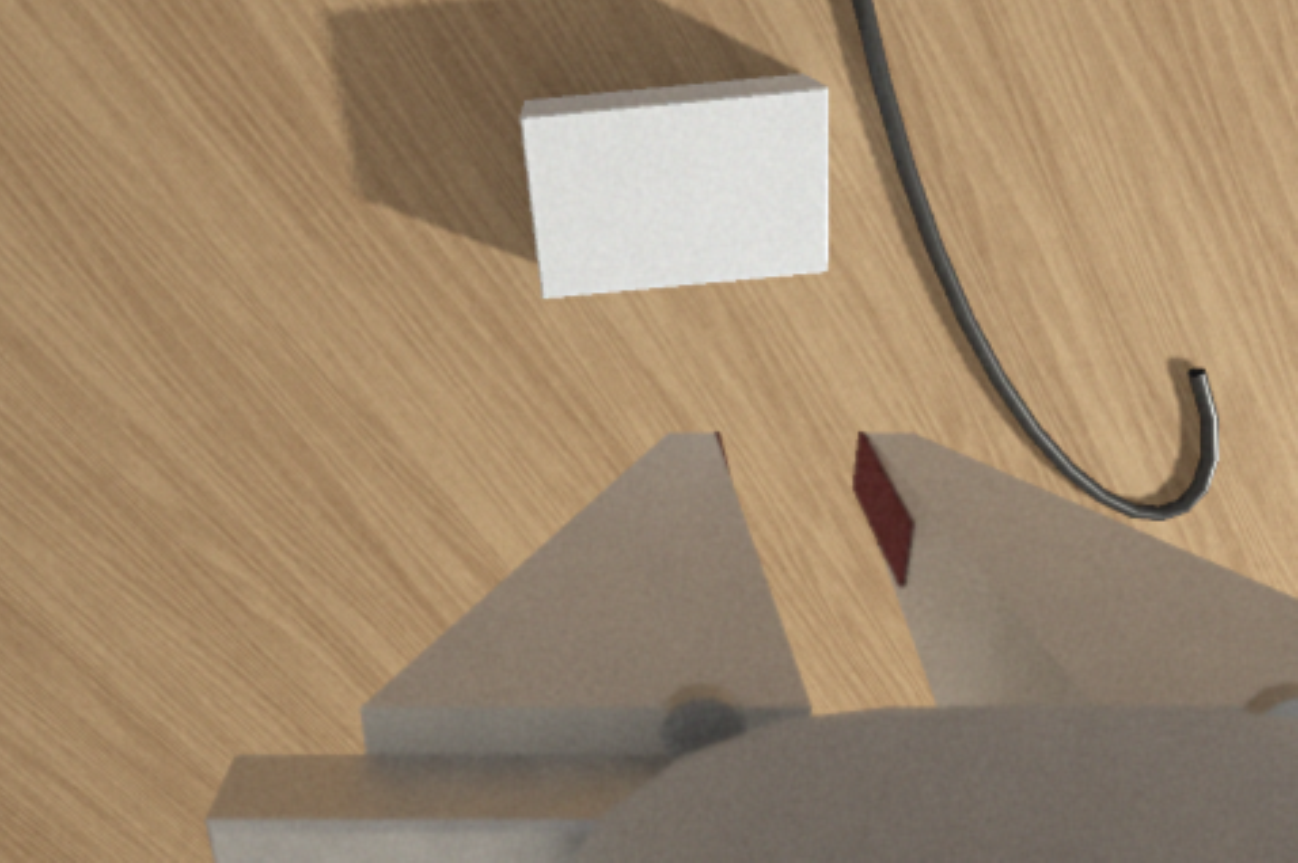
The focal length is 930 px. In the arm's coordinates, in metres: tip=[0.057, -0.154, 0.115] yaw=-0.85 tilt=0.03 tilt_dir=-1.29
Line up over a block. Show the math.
Block: pixel (680, 185)
Going straight down, the gripper lands at: (687, 223)
Gap right in the image ≈ -0.002 m
Gap up in the image ≈ 0.008 m
Image right, in the arm's axes = (cos(yaw), sin(yaw)) = (cos(-0.85), sin(-0.85)) = (0.660, -0.751)
Image up, in the arm's axes = (-sin(yaw), cos(yaw)) = (0.751, 0.660)
Move = gap right · image right + gap up · image up = -0.002 · (0.660, -0.751) + 0.008 · (0.751, 0.660) = (0.005, 0.007) m
New position = tip + move = (0.057, -0.154) + (0.005, 0.007) = (0.062, -0.147) m
Length of the move = √(0.005² + 0.007²) = 0.009 m
Lined up to begin with (within 0.02 m)? 0.009 < 0.02, so yes
